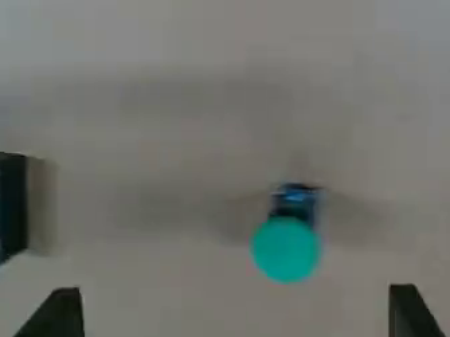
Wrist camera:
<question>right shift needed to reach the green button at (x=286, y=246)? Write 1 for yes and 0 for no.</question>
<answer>1</answer>
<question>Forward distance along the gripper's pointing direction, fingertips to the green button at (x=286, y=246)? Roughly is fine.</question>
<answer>Approx. 5 in.</answer>
